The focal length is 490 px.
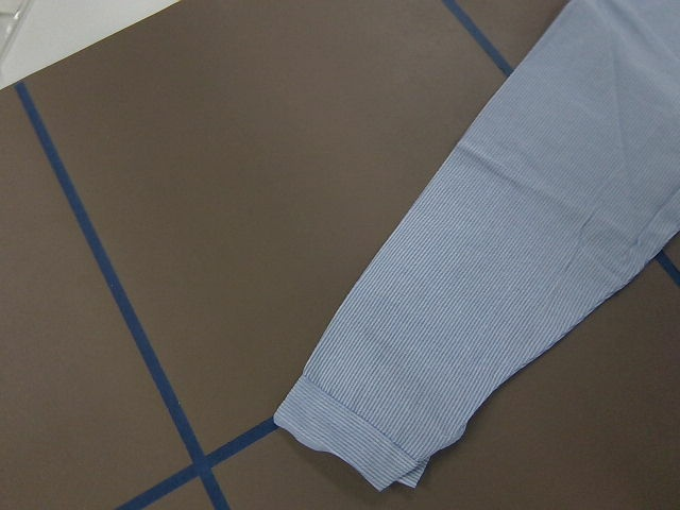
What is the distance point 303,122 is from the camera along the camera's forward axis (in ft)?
1.468

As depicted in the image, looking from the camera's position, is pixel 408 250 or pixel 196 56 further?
pixel 196 56

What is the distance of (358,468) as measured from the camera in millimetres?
365

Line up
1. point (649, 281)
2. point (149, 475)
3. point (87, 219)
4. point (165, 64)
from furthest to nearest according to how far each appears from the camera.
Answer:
1. point (165, 64)
2. point (87, 219)
3. point (649, 281)
4. point (149, 475)

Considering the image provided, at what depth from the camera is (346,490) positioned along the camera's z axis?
36.9cm

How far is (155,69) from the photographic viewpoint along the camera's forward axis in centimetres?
46.6

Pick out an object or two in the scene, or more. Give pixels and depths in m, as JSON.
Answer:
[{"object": "cuff", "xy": [351, 430], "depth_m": 0.371}]

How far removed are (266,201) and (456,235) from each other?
165 millimetres

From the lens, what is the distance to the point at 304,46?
469mm

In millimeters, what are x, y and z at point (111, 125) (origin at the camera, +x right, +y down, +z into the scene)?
(-210, -121, 451)

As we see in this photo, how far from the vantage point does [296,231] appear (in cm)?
42.1

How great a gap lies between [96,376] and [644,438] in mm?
425

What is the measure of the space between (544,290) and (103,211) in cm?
37.7

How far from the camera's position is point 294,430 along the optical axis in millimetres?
375

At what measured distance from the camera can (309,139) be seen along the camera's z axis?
1.452 ft

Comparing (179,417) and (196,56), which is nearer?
(179,417)

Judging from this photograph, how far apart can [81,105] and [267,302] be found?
259mm

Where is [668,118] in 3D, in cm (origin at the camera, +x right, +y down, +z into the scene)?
(29.3, -12.5, 43.9)
